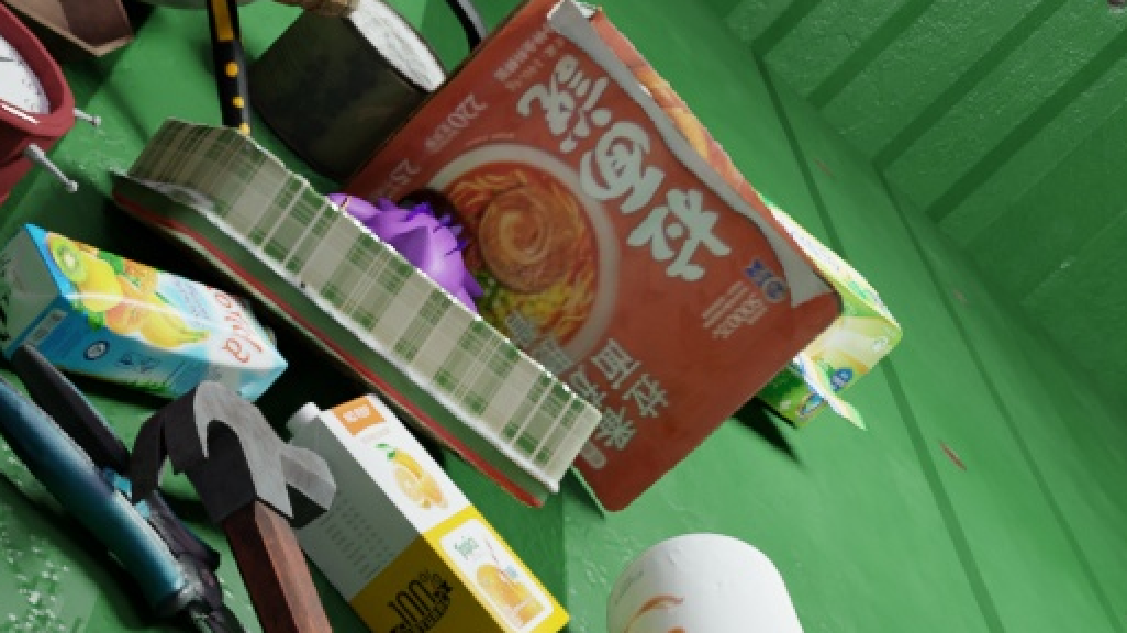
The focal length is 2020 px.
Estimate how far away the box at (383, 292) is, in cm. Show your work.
Opposite edges: (146, 144), (577, 458)
Actual size ≈ 22.1 cm
Size in the image = sqrt((577 - 146)^2 + (458 - 144)^2) = 533 px
Depth = focal length * actual size / size in the image = 2020 * 22.1 / 533 = 83.8 cm
